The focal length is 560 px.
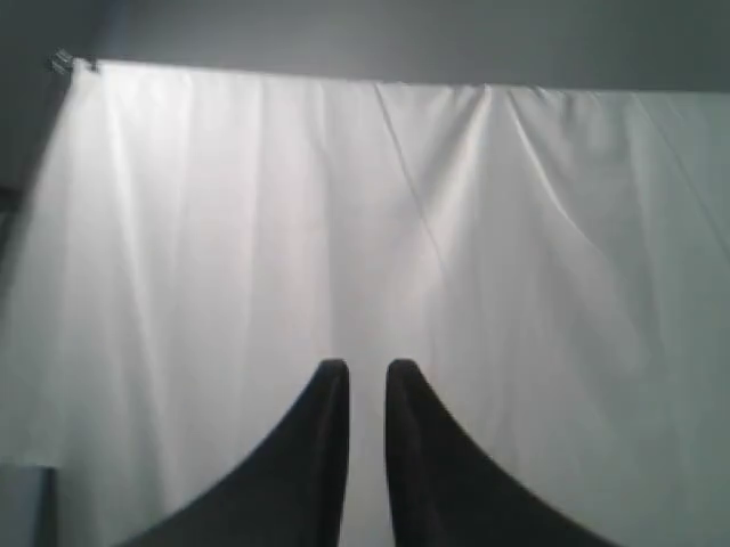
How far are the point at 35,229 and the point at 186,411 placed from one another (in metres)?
0.299

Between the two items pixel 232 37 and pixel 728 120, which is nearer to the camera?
pixel 728 120

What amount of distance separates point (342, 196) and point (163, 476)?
36.2cm

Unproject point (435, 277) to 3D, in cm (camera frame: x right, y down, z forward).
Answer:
(8.3, 3.5, 65.2)

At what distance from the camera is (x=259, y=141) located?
0.702 metres

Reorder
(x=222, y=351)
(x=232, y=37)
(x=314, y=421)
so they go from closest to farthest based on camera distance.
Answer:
(x=314, y=421) < (x=222, y=351) < (x=232, y=37)

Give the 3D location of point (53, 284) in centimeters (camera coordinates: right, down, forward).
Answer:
(-37.2, 4.4, 68.0)

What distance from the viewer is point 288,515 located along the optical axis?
0.210 feet

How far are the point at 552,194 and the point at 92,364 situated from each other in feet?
1.923

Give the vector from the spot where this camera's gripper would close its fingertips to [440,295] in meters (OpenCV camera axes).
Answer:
(0.087, 0.023, 0.524)

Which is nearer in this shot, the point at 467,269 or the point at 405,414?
the point at 405,414

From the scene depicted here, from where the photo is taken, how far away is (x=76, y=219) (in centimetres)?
68.2

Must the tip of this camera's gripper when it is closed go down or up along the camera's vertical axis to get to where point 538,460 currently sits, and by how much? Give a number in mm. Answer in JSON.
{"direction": "down", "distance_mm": 192}

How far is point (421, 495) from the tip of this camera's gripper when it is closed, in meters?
0.050

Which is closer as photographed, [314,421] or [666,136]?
[314,421]

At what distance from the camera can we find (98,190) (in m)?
0.687

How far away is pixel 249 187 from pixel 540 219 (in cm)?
36.8

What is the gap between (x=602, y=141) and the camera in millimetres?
748

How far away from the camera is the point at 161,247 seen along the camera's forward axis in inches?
26.41

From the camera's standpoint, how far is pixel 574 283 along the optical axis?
683 mm

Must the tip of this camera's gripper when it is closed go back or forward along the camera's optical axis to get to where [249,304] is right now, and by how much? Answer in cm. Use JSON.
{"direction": "forward", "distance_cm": 52.6}

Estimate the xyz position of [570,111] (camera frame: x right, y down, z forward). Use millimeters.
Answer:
(278, -183, 759)

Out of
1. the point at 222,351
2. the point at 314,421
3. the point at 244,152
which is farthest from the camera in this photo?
the point at 244,152

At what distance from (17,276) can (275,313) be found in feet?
1.052

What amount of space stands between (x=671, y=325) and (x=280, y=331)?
454 millimetres

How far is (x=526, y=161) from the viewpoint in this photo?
2.394 feet

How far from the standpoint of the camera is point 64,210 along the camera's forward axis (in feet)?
2.284
